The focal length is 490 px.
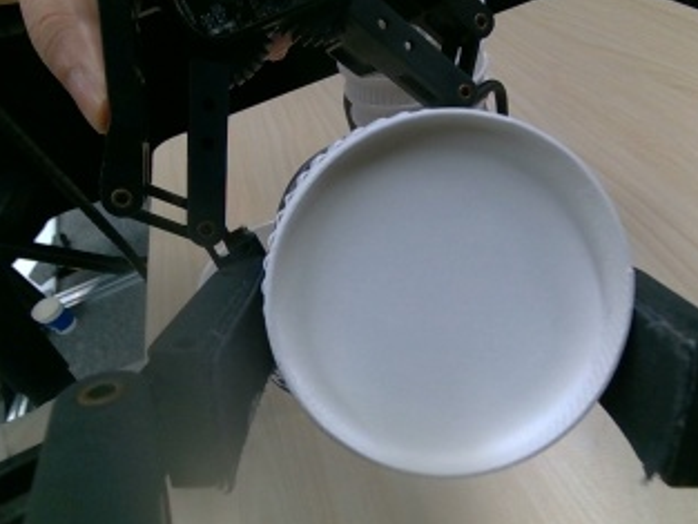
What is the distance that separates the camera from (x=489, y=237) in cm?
8.0

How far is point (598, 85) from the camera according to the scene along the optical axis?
436 mm

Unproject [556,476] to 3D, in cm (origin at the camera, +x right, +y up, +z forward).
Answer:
(10.1, -10.5, 23.0)

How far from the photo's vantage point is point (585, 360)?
7.7cm

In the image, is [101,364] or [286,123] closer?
[286,123]

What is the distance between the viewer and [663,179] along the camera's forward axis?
0.34 m

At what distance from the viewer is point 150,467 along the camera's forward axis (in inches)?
2.14

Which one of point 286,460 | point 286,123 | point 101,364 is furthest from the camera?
point 101,364

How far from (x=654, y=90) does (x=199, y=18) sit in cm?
42.7

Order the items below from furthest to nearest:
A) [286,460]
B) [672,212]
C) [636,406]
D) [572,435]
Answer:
[672,212]
[286,460]
[572,435]
[636,406]

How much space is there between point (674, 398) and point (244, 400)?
2.58 inches

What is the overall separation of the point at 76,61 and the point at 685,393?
0.505ft

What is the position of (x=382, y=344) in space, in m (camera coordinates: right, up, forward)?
(0.006, -0.014, 0.081)

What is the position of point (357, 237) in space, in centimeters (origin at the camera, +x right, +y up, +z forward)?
(0.2, 0.4, 8.1)

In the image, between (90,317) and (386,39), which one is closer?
(386,39)

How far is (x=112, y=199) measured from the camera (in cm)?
12.9

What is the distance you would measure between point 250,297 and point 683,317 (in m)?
0.07

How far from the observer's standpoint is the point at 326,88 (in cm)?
57.7

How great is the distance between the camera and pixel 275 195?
1.503 feet

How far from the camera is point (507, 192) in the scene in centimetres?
8.0

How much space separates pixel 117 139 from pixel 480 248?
97 millimetres

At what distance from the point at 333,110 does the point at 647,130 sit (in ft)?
1.02

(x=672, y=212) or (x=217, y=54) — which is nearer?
(x=217, y=54)
